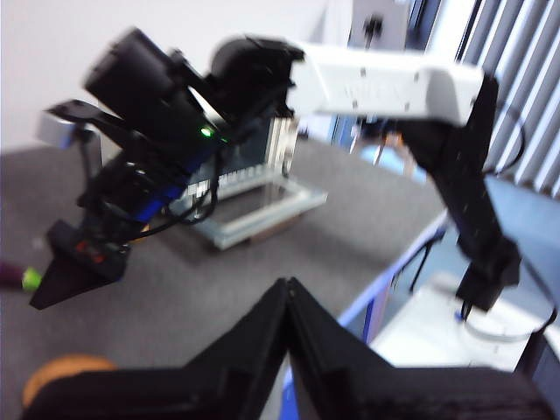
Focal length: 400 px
Query: Depth of pixel (332,24) minus depth of the potato at pixel (68,365)?
Result: around 114.6 cm
Query: Depth of pixel (363,199) minus depth of pixel (411,327)?
Result: around 31.6 cm
Query: Depth of pixel (540,48) minus depth of pixel (38,250)?
Result: around 212.0 cm
